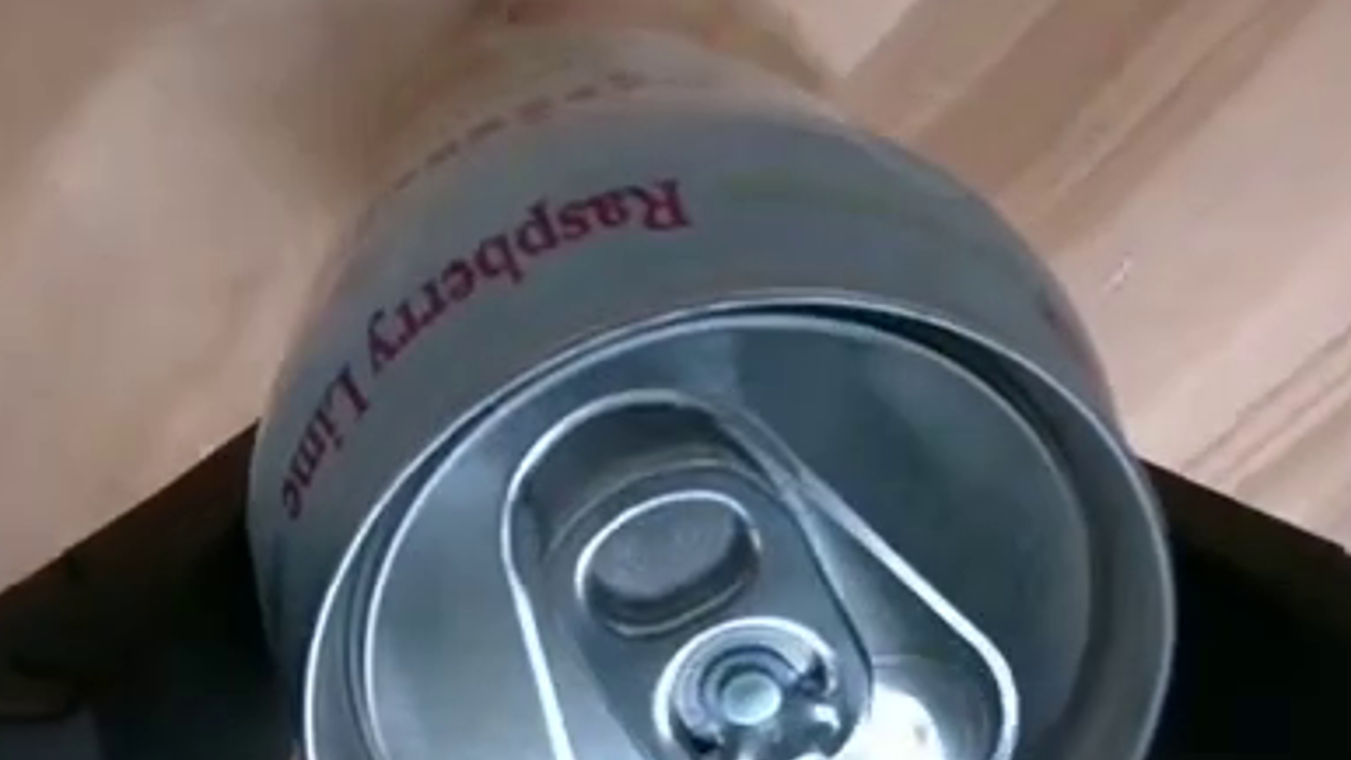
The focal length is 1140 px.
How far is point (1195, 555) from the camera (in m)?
0.078
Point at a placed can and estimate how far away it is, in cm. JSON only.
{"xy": [715, 572], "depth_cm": 7.8}
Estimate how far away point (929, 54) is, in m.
0.189
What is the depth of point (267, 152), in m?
0.183
